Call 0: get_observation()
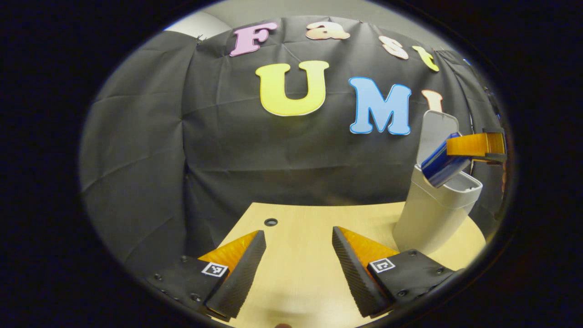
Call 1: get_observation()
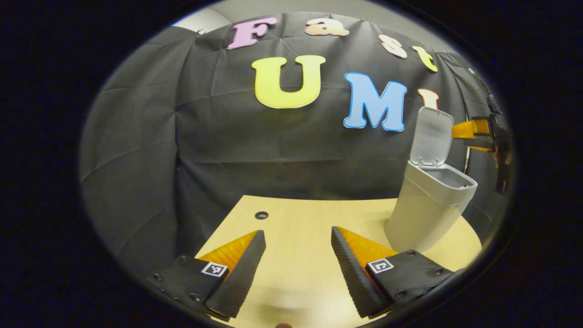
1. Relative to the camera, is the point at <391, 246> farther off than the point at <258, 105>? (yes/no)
no
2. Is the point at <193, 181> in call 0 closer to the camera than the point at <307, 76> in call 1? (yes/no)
no
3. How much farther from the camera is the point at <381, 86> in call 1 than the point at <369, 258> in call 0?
0.474 m
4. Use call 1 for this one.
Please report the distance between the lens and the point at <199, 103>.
0.631 m
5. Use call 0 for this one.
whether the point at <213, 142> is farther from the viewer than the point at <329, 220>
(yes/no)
yes
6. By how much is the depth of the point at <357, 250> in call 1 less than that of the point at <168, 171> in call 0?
0.547 m
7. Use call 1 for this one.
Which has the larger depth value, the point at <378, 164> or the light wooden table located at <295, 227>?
the point at <378, 164>
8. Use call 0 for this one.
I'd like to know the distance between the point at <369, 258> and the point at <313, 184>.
0.663 m
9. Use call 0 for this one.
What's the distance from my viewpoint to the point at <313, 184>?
0.733 m
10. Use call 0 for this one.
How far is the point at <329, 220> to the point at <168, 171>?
0.941 m
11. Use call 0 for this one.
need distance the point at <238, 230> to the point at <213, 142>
0.552 m
